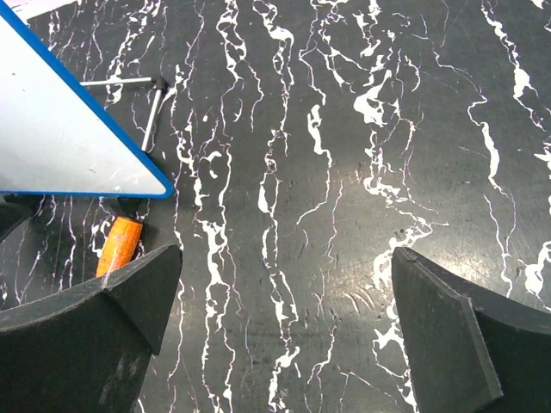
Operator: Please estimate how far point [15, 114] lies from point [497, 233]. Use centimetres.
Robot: Around 38.3 centimeters
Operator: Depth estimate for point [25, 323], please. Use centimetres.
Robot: Around 7.5 centimeters
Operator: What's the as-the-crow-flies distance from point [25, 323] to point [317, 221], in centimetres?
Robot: Around 26.2 centimeters
